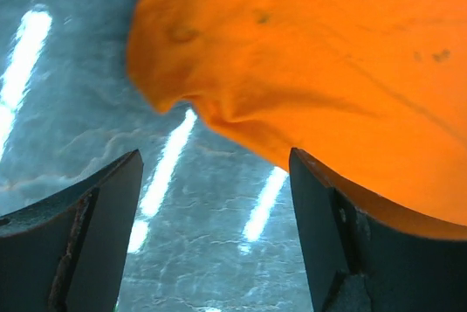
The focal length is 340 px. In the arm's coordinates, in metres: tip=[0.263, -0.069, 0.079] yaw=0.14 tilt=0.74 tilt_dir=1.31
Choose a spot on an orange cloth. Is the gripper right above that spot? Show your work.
Orange cloth: at (322, 30)
Spot straight below the gripper: (176, 124)
Offset right in the picture ≈ 0.100 m
Offset up in the picture ≈ 0.058 m
Picture right, in the arm's axes = (cos(yaw), sin(yaw)) = (cos(0.14), sin(0.14)) = (0.990, 0.140)
Picture up, in the arm's axes = (-sin(yaw), cos(yaw)) = (-0.140, 0.990)
Move = offset right × picture right + offset up × picture up = 0.100 × (0.990, 0.140) + 0.058 × (-0.140, 0.990) = (0.091, 0.071) m
Target = tip + move = (0.263, -0.069) + (0.091, 0.071) = (0.354, 0.002) m
Length of the move = √(0.091² + 0.071²) = 0.115 m
Lined up (within 0.02 m)? 0.115 ≥ 0.02, so no
